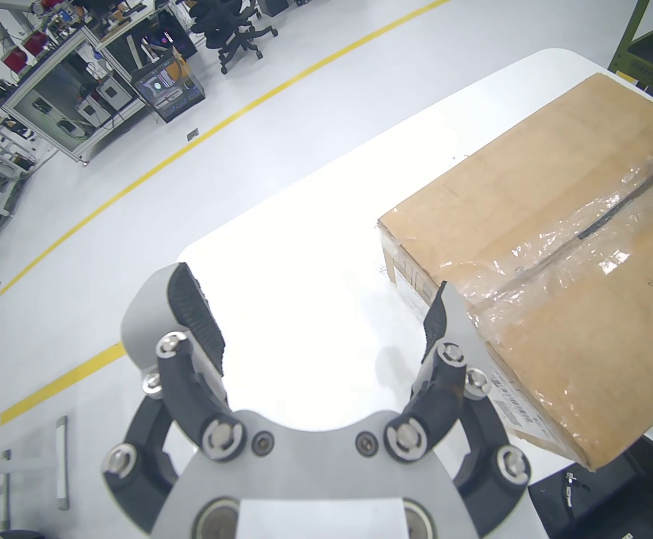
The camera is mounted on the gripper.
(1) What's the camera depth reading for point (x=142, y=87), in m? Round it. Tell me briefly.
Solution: 2.1 metres, roughly.
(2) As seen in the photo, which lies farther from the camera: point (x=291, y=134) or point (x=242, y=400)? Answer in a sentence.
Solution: That's point (x=291, y=134).
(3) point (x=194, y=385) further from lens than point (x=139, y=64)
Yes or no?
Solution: no
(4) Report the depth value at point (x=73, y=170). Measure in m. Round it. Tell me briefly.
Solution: Approximately 2.6 metres.
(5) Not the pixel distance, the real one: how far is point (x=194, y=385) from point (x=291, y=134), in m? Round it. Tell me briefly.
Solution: 1.8 metres or so.
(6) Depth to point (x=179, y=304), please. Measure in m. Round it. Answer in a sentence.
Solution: I'd estimate 0.1 metres.
